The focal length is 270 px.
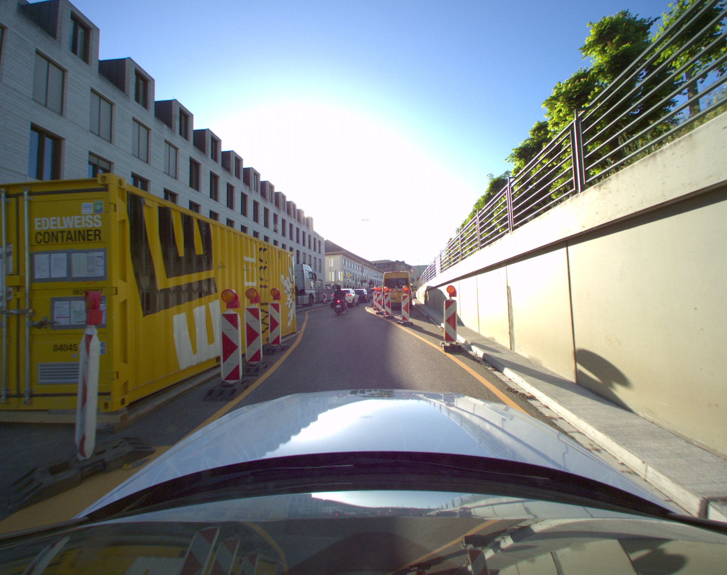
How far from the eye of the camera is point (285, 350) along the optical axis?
6.61m

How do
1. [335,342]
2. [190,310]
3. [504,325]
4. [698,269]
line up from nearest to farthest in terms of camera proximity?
[698,269], [190,310], [504,325], [335,342]

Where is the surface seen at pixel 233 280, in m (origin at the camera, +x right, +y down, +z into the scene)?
(-2.67, -0.11, 5.38)

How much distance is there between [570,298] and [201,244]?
5683mm

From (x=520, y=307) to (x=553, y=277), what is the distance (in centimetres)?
121

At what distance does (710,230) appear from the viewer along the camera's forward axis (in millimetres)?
2162

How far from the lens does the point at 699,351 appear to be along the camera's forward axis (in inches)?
89.1

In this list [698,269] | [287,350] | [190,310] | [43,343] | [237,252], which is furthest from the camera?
[287,350]

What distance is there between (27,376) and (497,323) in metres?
7.70

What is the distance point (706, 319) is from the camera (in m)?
2.20

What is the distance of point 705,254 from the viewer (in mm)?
2195

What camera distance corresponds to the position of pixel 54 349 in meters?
3.16

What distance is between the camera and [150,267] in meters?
3.38

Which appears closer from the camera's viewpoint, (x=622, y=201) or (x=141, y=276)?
(x=622, y=201)

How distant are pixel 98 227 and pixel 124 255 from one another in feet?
1.37

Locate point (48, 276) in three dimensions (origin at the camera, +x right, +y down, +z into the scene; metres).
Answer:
(-3.79, -0.12, 3.22)

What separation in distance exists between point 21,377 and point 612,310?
690cm

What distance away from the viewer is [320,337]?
8.35 m

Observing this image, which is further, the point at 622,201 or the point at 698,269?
the point at 622,201

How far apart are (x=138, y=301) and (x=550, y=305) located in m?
5.72

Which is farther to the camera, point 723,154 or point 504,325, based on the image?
point 504,325

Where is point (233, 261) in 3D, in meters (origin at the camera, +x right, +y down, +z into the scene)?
(-2.62, -0.47, 5.28)

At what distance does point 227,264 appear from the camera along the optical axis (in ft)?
16.9
